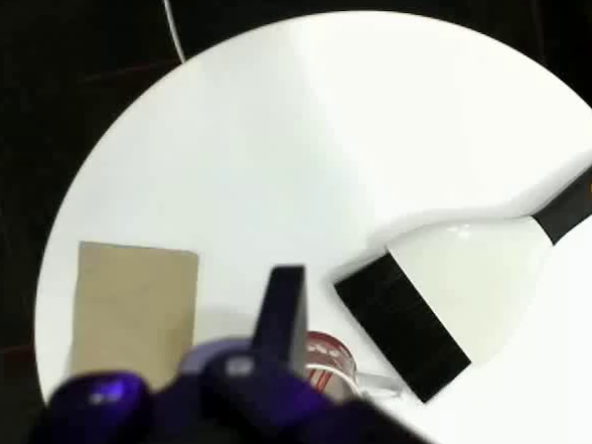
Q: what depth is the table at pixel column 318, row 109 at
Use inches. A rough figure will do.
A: 26
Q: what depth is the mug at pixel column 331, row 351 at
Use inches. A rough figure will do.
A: 26
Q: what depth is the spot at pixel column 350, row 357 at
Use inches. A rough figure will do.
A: 28
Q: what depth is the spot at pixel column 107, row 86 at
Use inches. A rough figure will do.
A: 52
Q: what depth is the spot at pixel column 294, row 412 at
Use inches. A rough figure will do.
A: 4
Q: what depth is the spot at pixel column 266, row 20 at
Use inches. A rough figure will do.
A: 51
